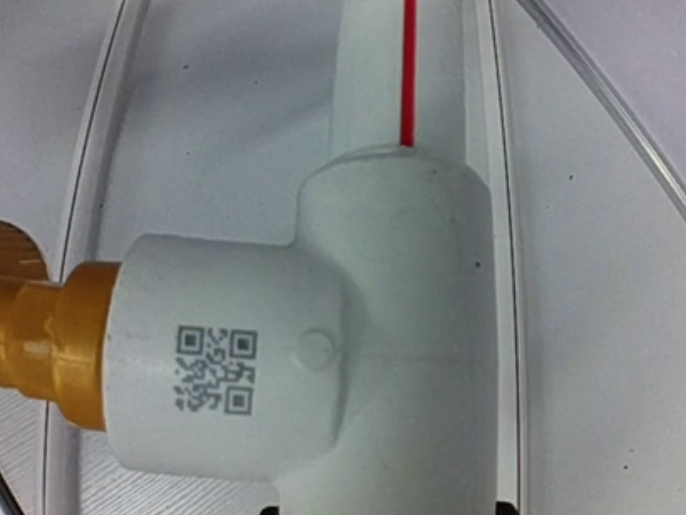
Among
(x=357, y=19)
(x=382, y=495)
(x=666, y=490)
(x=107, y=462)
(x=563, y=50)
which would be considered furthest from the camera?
(x=563, y=50)

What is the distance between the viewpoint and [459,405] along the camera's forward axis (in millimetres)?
76

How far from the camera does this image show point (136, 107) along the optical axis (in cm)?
51.5

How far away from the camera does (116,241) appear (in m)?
0.481

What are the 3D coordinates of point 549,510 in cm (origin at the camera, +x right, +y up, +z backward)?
(18.2, -23.1, -46.4)

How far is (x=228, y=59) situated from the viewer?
0.540m

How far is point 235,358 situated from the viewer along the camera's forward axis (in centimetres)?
7.1

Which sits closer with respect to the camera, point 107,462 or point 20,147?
point 107,462

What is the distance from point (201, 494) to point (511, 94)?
0.486 meters

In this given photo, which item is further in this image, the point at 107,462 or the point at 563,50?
the point at 563,50

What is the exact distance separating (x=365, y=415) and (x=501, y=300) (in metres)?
0.457

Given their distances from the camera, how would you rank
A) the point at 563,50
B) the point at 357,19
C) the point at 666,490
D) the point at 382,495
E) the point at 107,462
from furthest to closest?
the point at 563,50 > the point at 666,490 > the point at 107,462 > the point at 357,19 > the point at 382,495

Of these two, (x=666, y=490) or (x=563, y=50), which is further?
(x=563, y=50)

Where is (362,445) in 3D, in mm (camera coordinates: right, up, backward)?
(2, -24, -72)

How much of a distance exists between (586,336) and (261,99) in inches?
15.11

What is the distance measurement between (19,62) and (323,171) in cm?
57.2

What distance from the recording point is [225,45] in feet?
1.782

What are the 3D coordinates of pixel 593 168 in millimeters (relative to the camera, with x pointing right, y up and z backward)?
(262, 94, -562)

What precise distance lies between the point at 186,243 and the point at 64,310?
0.066 feet

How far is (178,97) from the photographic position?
1.717 feet

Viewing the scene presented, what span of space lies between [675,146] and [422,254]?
626 millimetres

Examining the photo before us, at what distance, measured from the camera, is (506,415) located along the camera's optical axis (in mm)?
478

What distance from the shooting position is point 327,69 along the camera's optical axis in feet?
1.802
